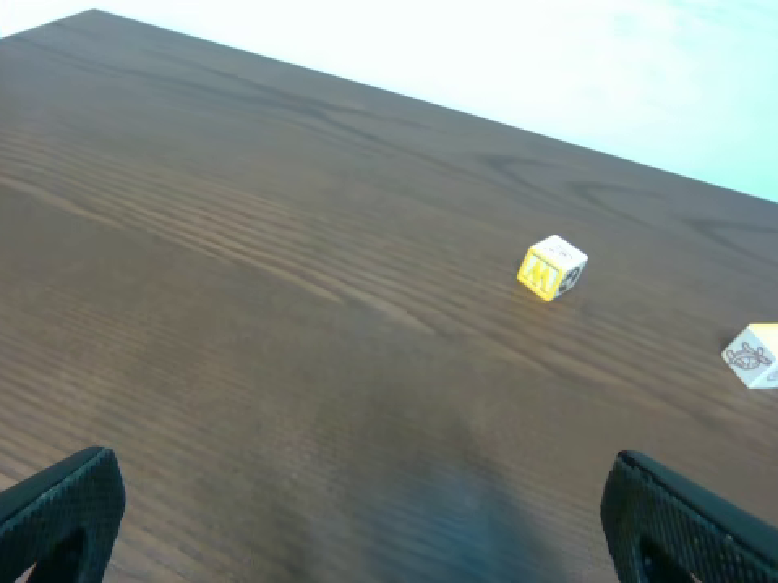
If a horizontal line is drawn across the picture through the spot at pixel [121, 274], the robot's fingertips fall below it.
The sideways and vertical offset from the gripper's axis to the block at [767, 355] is 25.1 cm right and 10.3 cm down.
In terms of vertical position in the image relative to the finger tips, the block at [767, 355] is further up.
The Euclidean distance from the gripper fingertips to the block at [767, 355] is 33.7 cm.
